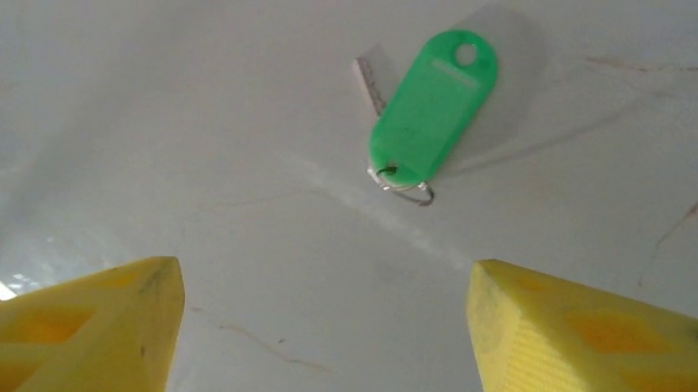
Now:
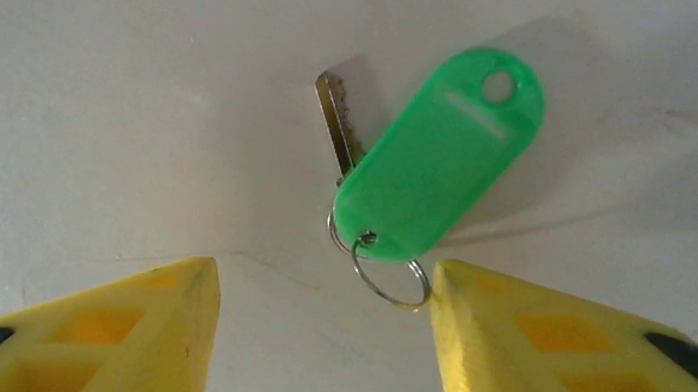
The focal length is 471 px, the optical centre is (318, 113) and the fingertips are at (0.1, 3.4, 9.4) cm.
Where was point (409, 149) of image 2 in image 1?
[411, 100]
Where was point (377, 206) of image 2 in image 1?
[395, 144]
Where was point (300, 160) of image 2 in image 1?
[348, 119]
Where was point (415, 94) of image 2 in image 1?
[411, 65]
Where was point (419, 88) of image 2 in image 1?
[413, 61]
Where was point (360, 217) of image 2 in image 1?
[385, 153]
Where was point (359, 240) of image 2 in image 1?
[386, 171]
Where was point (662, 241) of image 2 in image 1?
[612, 158]
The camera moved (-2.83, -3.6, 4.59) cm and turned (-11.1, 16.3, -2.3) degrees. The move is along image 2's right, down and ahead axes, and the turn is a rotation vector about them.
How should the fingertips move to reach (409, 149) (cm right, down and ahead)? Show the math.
Match in image 1: (411, 100)
Lens distortion: small
With the camera's turn undone = (411, 100) rotated by (11.1, -16.3, 2.3) degrees = (278, 8)
Shift in y = 8 - 149 = -141 px
Pixels from centre = 8 - 113 = -105 px
Depth = (focal length · move down - pixels from centre · move ahead) / shift = (471 · (-3.6) - (-105) · 4.59) / (-141) = (-1695.6 - (-481.95)) / (-141) = -1213.65 / (-141) = 8.6 cm
Right of the camera = (x - centre x) · depth / focal length = (409 - 318) · 8.6 / 471 = 1.7 cm
Down from the camera = (y - centre y) · depth / focal length = (149 - 113) · 8.6 / 471 = 0.7 cm
Offset = (right, down, depth) - fingertips = (1.7, 0.7, 8.6) - (0.1, 3.4, 9.4) = (1.6, -2.7, -0.8) cm
If I closed now, would that point be between the fingertips? no
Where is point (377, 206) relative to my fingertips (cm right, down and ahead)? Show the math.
Match in image 1: (395, 144)
Lens distortion: small
With the camera's turn undone = (395, 144) rotated by (11.1, -16.3, 2.3) degrees = (260, 52)
Shift in y = 52 - 206 = -154 px
Pixels from centre = 52 - 113 = -61 px
Depth = (focal length · move down - pixels from centre · move ahead) / shift = (471 · (-3.6) - (-61) · 4.59) / (-154) = (-1695.6 - (-279.99)) / (-154) = -1415.61 / (-154) = 9.2 cm
Right of the camera = (x - centre x) · depth / focal length = (377 - 318) · 9.2 / 471 = 1.2 cm
Down from the camera = (y - centre y) · depth / focal length = (206 - 113) · 9.2 / 471 = 1.8 cm
Offset = (right, down, depth) - fingertips = (1.2, 1.8, 9.2) - (0.1, 3.4, 9.4) = (1.1, -1.6, -0.2) cm
If I closed now, would that point be between the fingertips? maybe
